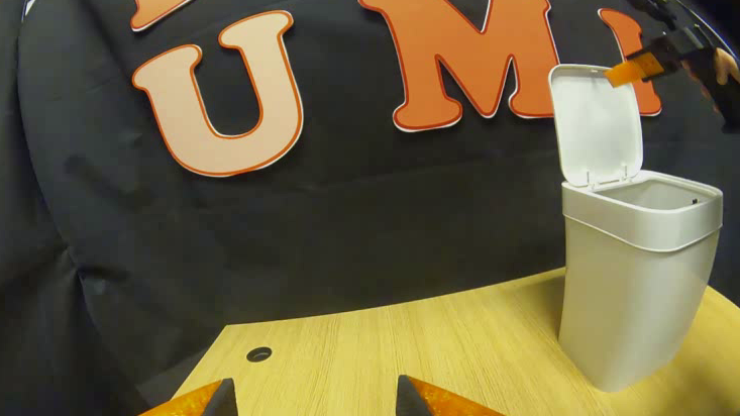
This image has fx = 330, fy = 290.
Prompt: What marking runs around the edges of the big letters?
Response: A darker orange outline

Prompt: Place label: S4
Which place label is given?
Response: Label S4

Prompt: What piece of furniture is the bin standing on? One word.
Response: Table

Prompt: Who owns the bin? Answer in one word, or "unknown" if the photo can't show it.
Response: Unknown

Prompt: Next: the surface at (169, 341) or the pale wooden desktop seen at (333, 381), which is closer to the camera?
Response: pale wooden desktop seen at (333, 381)

